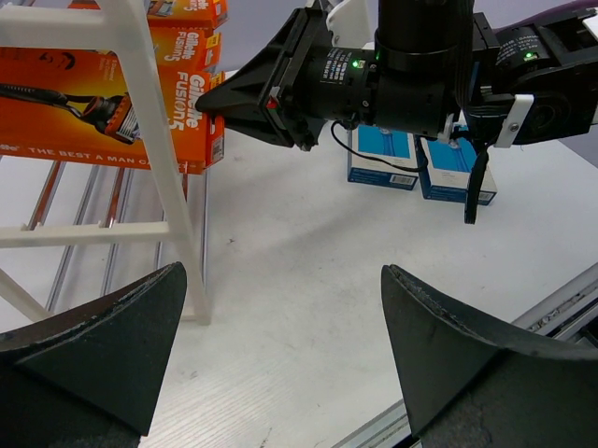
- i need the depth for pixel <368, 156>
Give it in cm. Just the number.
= 61.7
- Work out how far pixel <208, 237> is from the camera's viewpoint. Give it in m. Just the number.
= 0.529
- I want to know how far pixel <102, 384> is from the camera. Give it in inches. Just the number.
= 3.4
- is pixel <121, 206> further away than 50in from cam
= No
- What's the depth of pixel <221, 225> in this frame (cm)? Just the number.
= 54.4
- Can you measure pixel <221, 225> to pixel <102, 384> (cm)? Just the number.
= 46.4
